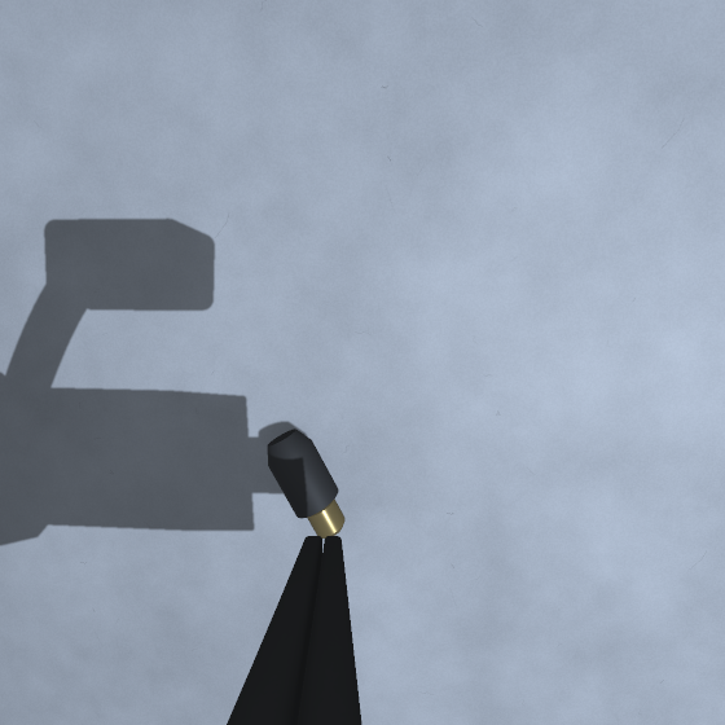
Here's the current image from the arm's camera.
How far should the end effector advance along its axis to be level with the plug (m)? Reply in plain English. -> 0.030 m in the pointing direction.
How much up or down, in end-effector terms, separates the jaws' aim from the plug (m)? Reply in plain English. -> Jog 0.004 m up.
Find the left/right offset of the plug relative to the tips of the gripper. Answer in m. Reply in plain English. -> Probably 0.010 m to the left.
